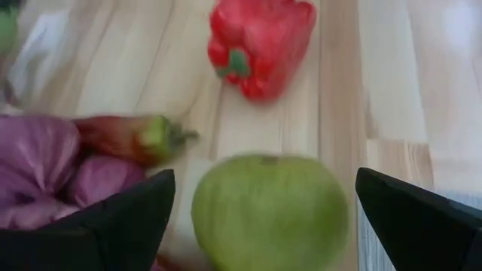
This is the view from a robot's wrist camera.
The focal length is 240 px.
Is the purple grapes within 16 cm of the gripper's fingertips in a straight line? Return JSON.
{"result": true}
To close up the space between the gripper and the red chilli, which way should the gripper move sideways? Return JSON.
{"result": "left"}
